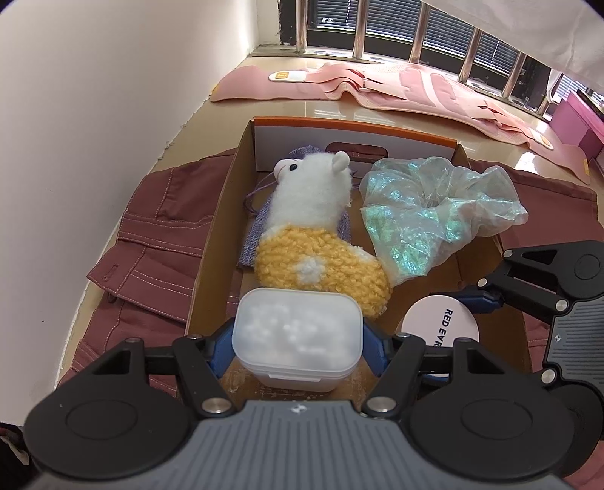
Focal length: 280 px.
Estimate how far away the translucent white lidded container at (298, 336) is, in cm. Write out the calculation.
Physical span ≈ 6.1 cm
Edge pixels: (232, 335), (362, 345)
Span in the image = √((362 − 232)² + (345 − 335)²) = 130 px
Distance = focal length × physical span / span in the image = 280 × 6.1 / 130 = 13.1 cm
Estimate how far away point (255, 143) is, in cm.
27.8
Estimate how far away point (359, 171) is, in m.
0.302
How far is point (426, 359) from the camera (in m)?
0.091
